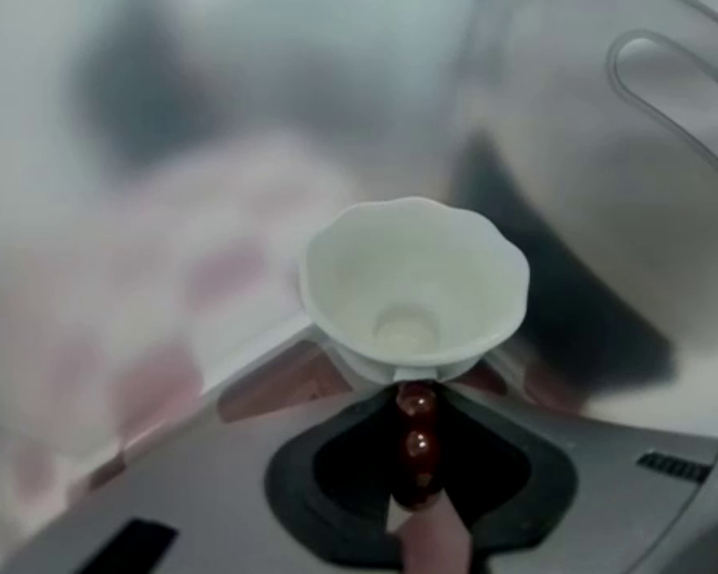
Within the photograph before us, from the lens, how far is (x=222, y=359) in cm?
17.7

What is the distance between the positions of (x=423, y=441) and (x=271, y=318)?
0.146 m

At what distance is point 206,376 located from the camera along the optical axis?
169 mm

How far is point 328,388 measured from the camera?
0.165 meters

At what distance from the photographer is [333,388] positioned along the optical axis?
16.5 cm

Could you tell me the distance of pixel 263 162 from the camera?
25.5 centimetres

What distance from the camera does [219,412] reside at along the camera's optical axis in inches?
6.14

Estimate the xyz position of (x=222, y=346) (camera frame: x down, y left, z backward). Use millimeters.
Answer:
(45, 104, -182)

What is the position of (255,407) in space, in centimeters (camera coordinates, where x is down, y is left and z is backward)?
(8.1, 7.2, -15.9)

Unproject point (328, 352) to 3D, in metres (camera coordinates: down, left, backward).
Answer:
(0.048, 0.023, -0.179)

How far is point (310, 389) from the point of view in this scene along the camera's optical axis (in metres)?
0.165

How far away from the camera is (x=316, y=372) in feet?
0.563

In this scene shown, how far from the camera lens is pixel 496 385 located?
16.2 cm

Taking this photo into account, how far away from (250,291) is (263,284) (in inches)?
0.47

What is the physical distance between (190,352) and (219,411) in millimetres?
52
